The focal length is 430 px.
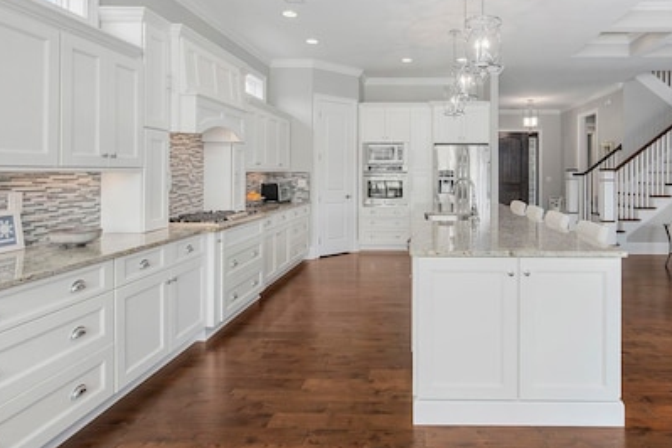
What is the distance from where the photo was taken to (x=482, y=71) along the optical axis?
2868 millimetres

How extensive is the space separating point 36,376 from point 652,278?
5769 mm

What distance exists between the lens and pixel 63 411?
7.62 ft

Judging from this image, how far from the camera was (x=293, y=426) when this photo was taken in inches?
93.7

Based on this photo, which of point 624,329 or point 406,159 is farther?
point 406,159

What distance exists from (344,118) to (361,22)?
223 centimetres

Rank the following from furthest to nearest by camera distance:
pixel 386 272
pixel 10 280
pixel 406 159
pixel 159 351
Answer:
1. pixel 406 159
2. pixel 386 272
3. pixel 159 351
4. pixel 10 280

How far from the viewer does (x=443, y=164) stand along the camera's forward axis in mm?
6467

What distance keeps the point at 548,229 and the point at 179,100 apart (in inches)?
116

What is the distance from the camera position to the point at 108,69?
9.31 feet

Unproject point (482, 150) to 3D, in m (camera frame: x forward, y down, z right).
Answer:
(6.31, -1.15, 2.32)

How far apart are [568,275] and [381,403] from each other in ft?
4.11

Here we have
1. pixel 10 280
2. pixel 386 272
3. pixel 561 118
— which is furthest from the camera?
pixel 561 118

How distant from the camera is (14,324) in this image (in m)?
2.04

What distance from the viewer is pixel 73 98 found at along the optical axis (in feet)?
8.58

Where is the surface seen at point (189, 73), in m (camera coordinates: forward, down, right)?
(3.55, -1.23, -1.13)

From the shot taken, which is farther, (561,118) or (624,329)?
(561,118)

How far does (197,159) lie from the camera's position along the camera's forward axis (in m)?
4.54

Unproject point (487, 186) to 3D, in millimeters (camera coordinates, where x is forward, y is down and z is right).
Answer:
(6317, -594, 2385)

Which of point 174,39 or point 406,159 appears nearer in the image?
point 174,39

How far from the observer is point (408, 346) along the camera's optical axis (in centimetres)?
323

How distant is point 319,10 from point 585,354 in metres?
3.79

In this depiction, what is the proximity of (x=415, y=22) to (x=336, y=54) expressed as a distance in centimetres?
174
